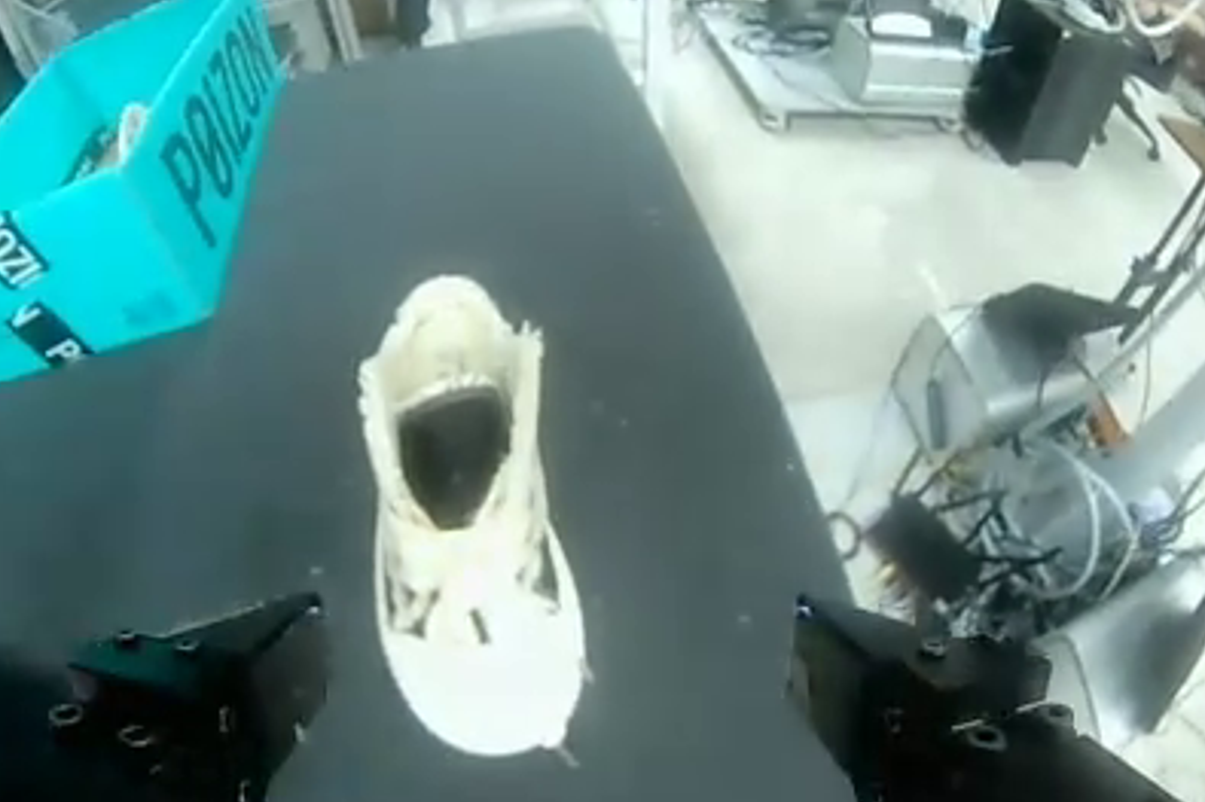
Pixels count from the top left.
1. Can you tell how far the insole at (x=459, y=431) is from the camera? Round it. Spell it out.
Thirty-one centimetres
2. how wide the shoe at (x=471, y=574) is? Round it. Spell it out.
Seven centimetres
3. Estimate how far from the lens the teal box at (x=71, y=242) is. Round it. Spell it out.
Thirty-six centimetres
